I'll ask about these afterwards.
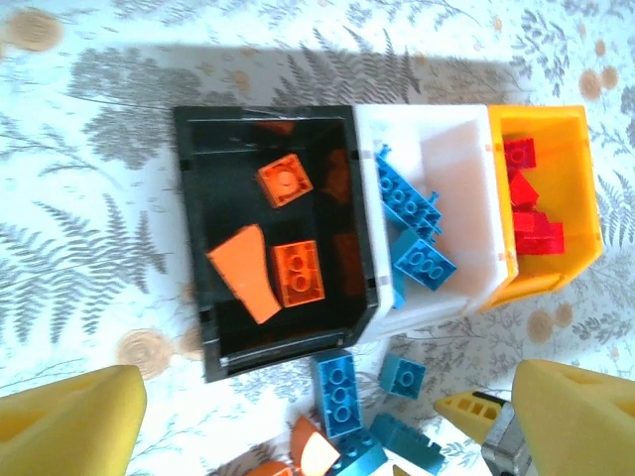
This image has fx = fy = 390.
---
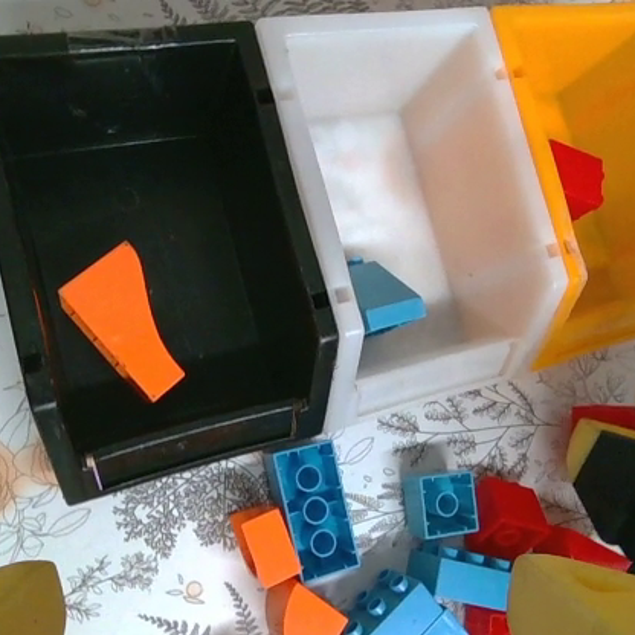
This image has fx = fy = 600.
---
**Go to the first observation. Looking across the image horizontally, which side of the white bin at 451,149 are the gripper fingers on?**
left

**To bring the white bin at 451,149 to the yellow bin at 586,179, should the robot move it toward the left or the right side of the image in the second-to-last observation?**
right

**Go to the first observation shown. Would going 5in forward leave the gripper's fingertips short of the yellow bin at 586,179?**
yep

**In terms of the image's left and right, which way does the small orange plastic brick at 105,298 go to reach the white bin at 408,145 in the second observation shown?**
right

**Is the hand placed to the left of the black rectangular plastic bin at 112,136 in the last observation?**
nope

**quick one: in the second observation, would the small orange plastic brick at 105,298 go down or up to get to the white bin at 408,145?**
up

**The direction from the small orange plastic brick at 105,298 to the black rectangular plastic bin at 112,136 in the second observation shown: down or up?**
up

